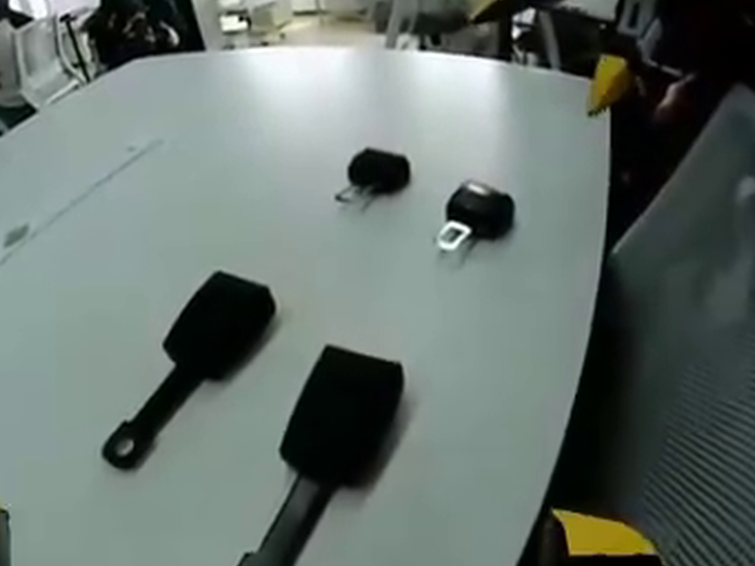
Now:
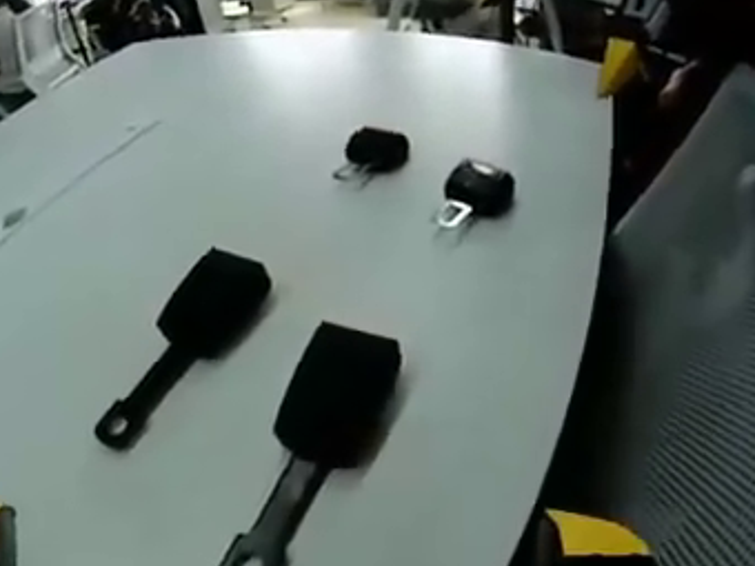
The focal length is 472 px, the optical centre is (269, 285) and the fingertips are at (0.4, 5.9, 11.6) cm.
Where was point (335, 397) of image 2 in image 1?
[339, 419]
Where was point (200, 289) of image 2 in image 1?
[206, 312]
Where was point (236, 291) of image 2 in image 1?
[241, 314]
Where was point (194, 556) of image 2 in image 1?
out of view
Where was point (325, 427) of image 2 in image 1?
[330, 448]
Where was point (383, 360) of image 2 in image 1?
[386, 383]
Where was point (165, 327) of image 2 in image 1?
[171, 348]
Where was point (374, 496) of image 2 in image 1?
[378, 517]
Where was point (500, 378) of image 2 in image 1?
[501, 398]
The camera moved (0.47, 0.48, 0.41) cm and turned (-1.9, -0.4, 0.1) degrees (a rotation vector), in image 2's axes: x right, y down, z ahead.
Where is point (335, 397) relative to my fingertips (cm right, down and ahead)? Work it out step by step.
Same point in image 1: (339, 419)
Lens distortion: small
With the camera's turn undone = (339, 419) rotated by (1.9, 0.4, -0.1) degrees = (342, 402)
Disparity in x = 342 - 335 = 7 px, too small to triangulate
Estimated depth ≈ 23.3 cm
Right of the camera ≈ 3.3 cm
Down from the camera ≈ 5.7 cm
From the fingertips = (right, down, depth) - fingertips = (3.3, 5.7, 23.3) - (0.4, 5.9, 11.6) = (2.9, -0.2, 11.7) cm
Between the fingers? no
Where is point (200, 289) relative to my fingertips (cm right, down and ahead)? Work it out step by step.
Same point in image 1: (206, 312)
Lens distortion: small
With the camera's turn undone = (206, 312) rotated by (1.9, 0.4, -0.1) degrees = (209, 296)
Disparity in x = 209 - 200 = 9 px, too small to triangulate
Estimated depth ≈ 30.9 cm
Right of the camera = (x - centre x) * depth / focal length = (200 - 269) * 30.9 / 472 = -4.5 cm
Down from the camera = (y - centre y) * depth / focal length = (289 - 285) * 30.9 / 472 = 0.3 cm
From the fingertips = (right, down, depth) - fingertips = (-4.5, 0.3, 30.9) - (0.4, 5.9, 11.6) = (-4.9, -5.6, 19.3) cm
Between the fingers? no
